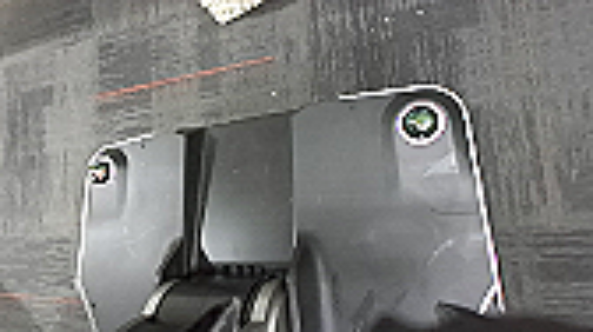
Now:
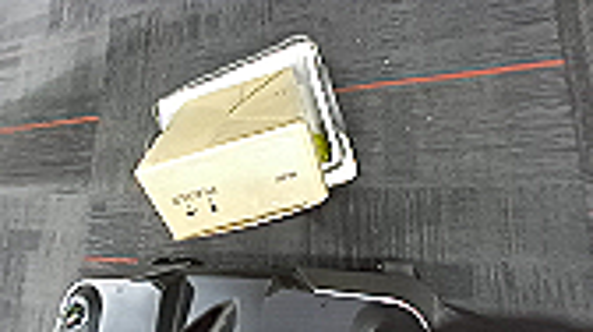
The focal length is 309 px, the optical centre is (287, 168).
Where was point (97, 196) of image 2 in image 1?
[101, 38]
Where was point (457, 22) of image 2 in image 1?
out of view
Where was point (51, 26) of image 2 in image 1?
out of view
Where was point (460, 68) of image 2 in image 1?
out of view
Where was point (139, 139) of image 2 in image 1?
out of view
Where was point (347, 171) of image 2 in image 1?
out of view
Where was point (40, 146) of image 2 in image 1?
out of view
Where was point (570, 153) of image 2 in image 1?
out of view
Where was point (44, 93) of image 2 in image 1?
out of view
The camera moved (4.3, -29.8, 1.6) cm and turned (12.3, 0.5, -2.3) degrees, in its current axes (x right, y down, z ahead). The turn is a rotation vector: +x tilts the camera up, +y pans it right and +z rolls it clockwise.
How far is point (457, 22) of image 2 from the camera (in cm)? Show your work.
Match in image 1: out of view, so can't triangulate
Depth by eye ≈ 69.8 cm
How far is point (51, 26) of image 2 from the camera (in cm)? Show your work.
Match in image 1: out of view, so can't triangulate
Depth by eye ≈ 119.1 cm
